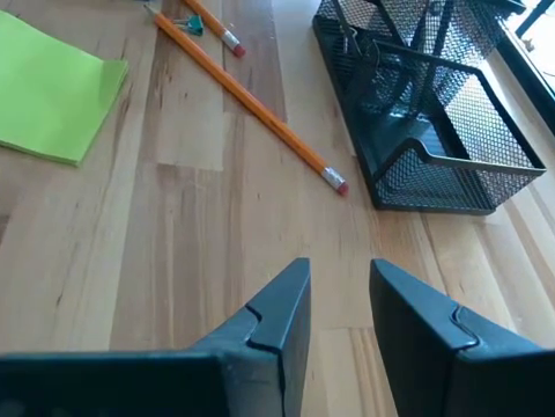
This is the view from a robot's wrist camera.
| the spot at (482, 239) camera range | 25.0cm |
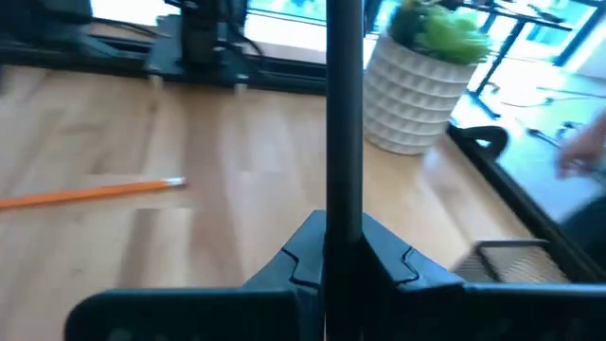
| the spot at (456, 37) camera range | 31.8cm |
